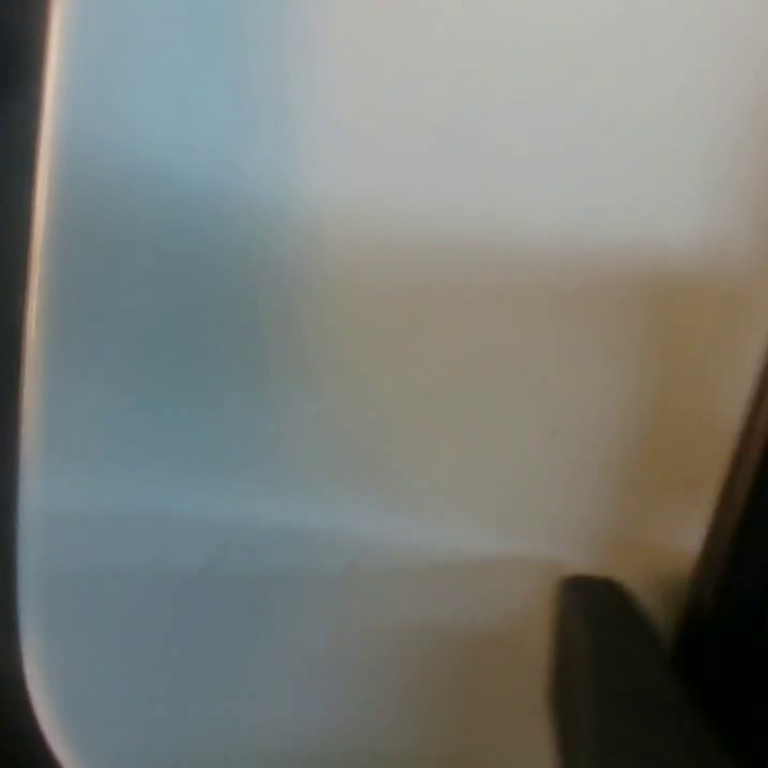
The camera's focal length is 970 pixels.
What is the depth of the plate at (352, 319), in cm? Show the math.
Real size ~ 8.1 cm
Opposite edges: (26, 384), (750, 384)
Apparent size = 750 - 26 = 724 px
Distance = focal length * real size / apparent size = 970 * 8.1 / 724 = 10.9 cm
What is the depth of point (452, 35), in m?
0.10
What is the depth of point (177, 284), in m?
0.11
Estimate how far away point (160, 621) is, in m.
0.12
